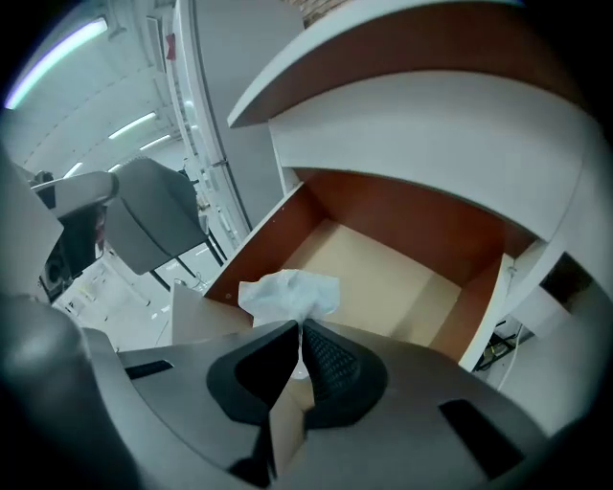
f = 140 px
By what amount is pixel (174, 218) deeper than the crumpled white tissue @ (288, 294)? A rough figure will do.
303 mm
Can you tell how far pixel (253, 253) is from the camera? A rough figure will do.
218 mm
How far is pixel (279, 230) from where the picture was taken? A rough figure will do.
231 mm
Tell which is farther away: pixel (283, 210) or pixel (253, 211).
pixel (253, 211)
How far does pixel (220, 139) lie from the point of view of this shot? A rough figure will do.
385 mm
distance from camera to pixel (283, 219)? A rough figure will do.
228 mm
